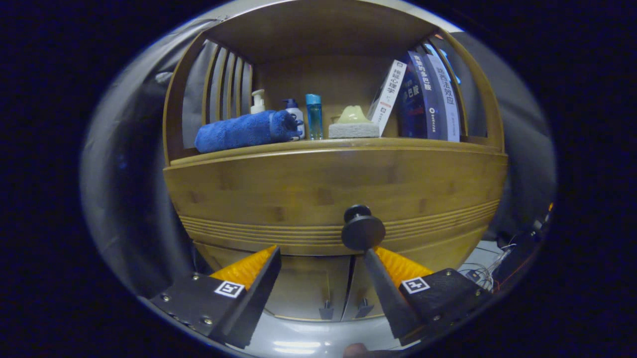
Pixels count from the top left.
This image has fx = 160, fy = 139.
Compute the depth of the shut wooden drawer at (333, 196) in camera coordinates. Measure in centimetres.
15.1cm

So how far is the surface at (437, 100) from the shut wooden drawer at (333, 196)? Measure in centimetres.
32.5cm

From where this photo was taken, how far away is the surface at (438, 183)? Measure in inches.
5.6in

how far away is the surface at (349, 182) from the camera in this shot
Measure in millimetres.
146mm

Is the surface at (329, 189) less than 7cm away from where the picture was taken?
no

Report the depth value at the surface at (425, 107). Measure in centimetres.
24.8cm

